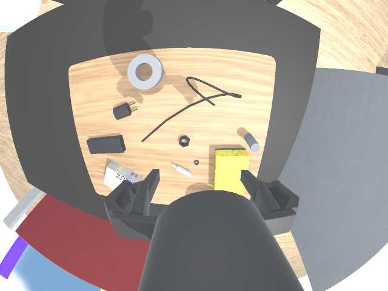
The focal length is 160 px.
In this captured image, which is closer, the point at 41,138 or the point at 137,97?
the point at 137,97

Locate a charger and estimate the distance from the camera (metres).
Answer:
(122, 111), 0.271 metres

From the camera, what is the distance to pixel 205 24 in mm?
215

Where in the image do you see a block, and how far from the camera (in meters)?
(106, 145), 0.303 meters

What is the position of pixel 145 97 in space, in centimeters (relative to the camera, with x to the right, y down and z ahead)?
(-9.0, -9.0, 27.6)

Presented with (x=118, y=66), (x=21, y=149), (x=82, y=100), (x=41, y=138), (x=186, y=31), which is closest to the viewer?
(x=186, y=31)

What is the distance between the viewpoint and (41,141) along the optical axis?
1.092ft

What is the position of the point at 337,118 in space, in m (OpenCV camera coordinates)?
(0.511, -0.094, 0.388)

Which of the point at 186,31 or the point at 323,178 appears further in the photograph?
the point at 323,178

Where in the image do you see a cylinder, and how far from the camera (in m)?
(251, 142), 0.259 m

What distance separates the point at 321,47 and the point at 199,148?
1.282 meters

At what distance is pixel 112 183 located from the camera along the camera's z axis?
332 mm

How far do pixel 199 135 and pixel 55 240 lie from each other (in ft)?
2.474

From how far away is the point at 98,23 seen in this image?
0.683 ft

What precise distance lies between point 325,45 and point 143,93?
1.375 metres

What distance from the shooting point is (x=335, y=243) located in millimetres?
279

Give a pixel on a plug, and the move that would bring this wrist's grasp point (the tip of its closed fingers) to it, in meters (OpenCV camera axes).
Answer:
[182,170], offset (-0.031, 0.024, 0.180)

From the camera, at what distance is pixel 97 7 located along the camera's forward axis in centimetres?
19.0

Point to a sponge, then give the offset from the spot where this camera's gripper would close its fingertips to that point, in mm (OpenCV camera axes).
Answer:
[230, 169], offset (62, 17, 145)

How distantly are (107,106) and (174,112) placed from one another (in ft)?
0.471

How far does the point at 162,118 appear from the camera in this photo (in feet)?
0.958

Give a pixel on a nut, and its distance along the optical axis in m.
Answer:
(182, 143), 0.306 m

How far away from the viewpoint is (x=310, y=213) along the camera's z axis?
1.464ft
